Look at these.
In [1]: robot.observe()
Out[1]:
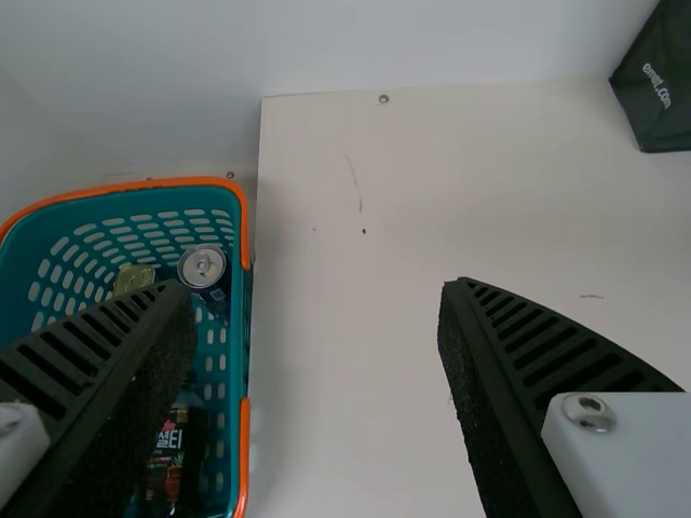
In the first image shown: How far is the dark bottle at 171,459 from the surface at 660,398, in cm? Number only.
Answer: 50.9
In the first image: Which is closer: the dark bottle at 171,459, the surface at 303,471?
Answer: surface at 303,471
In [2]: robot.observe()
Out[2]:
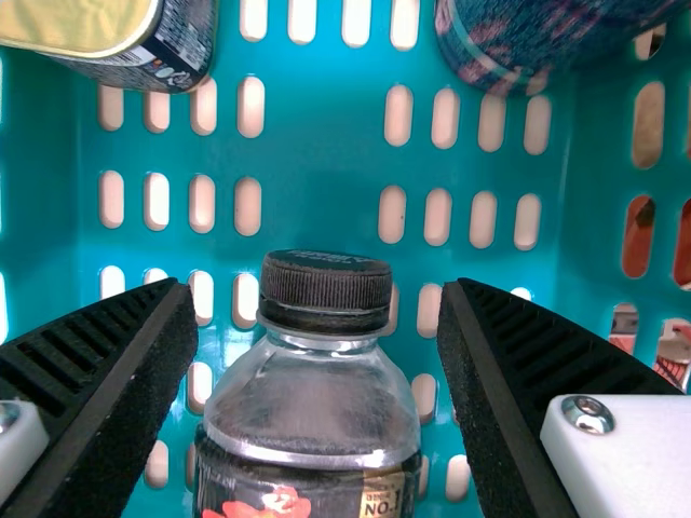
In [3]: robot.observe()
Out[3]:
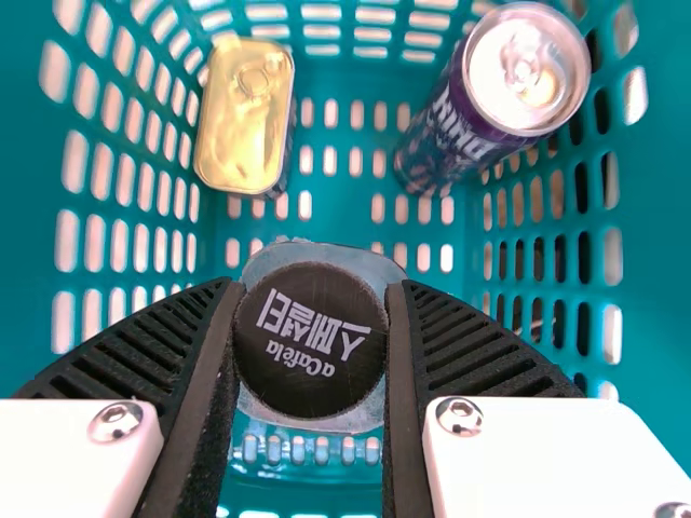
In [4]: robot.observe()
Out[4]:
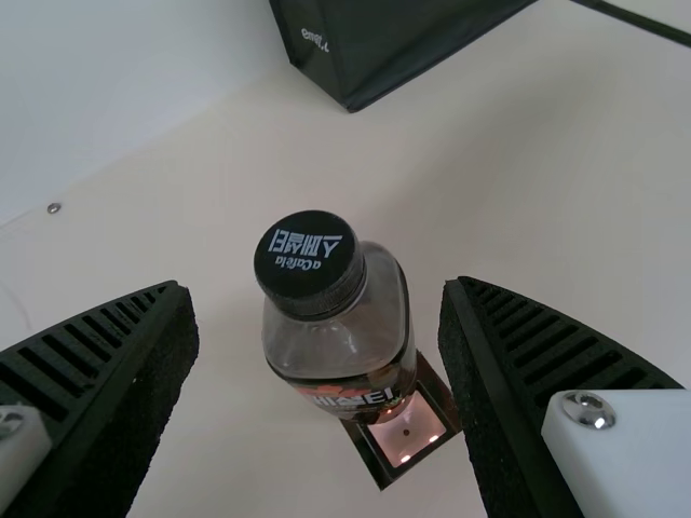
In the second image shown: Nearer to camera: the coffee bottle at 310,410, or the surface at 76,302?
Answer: coffee bottle at 310,410
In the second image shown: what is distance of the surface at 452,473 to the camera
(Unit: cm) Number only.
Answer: 17.8
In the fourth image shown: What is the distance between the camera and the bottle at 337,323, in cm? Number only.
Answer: 16.5
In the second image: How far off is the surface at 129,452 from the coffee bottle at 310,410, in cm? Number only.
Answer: 4.3
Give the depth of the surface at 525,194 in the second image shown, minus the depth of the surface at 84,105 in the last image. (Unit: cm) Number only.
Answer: -25.7
